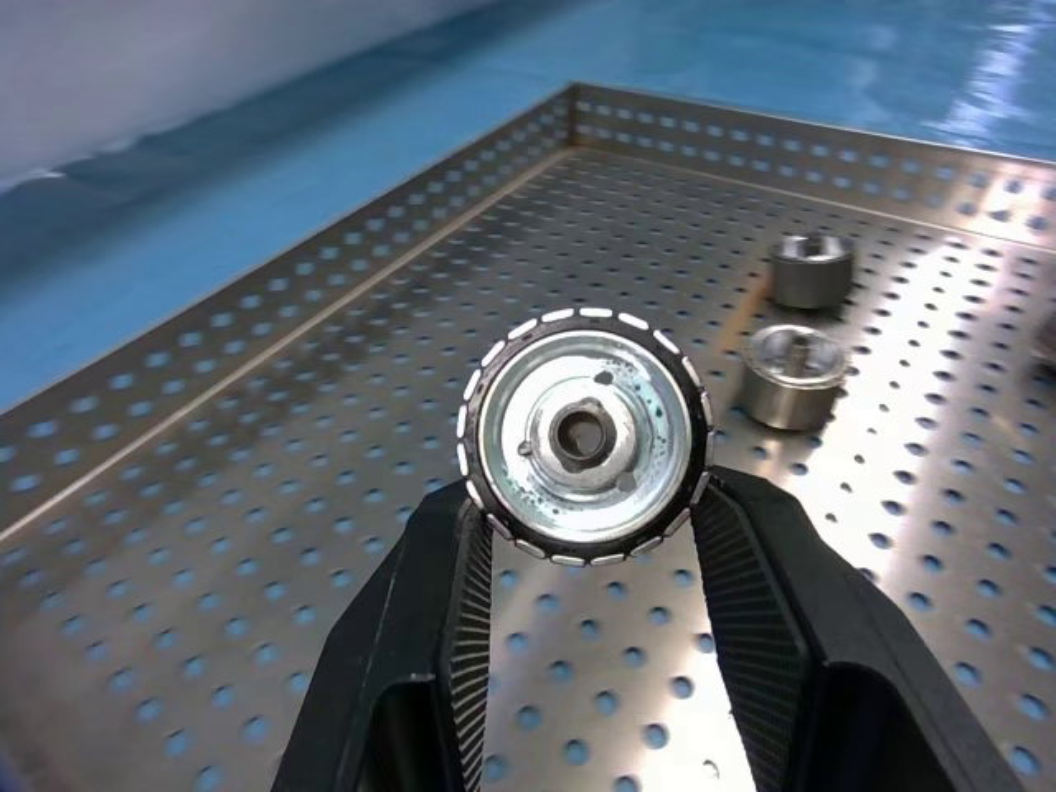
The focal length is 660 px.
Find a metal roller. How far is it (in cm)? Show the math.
Position in the image: (794, 363)
Edges: (744, 372), (842, 383)
Size in the image = sqrt((842 - 744)^2 + (383 - 372)^2) = 99 px
Physical size: about 3.5 cm
Distance = focal length * physical size / size in the image = 660 * 3.5 / 99 = 23.3 cm
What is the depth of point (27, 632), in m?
0.207
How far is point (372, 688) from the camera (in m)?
0.060
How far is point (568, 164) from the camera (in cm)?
41.3
